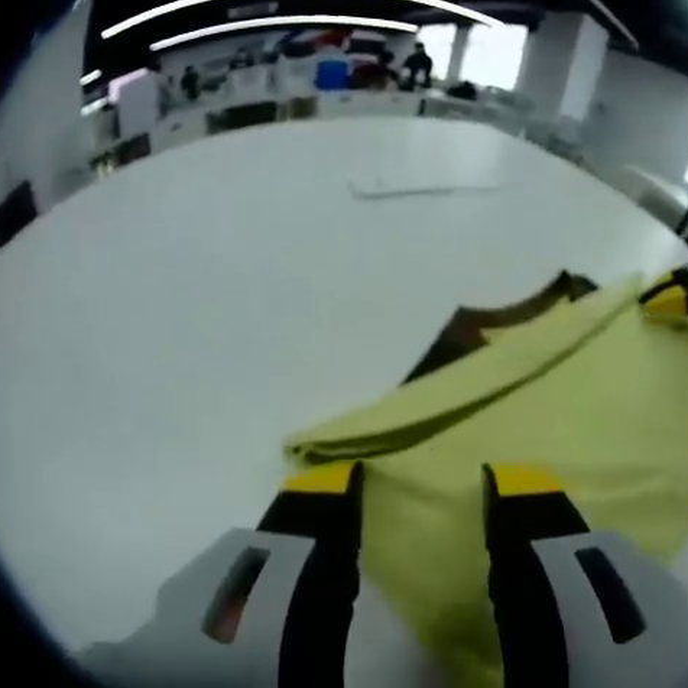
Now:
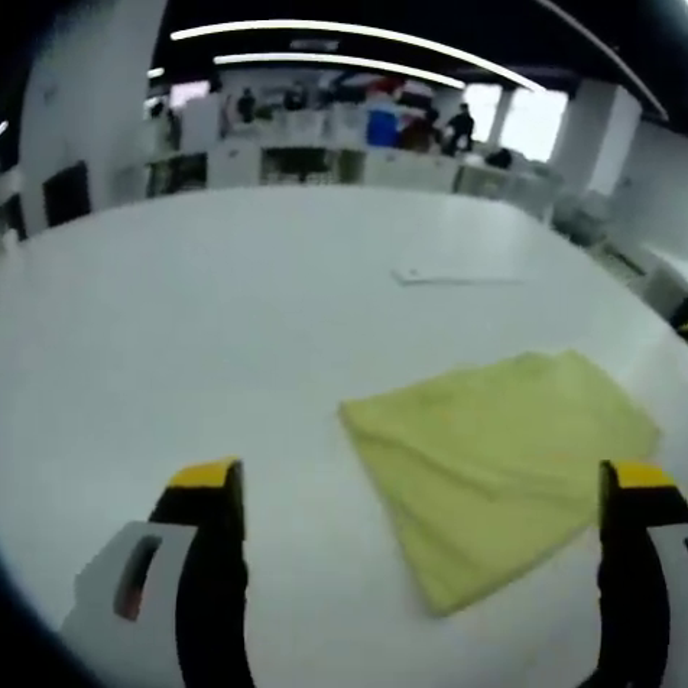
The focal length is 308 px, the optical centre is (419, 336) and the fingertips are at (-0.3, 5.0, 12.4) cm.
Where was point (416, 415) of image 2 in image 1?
[427, 381]
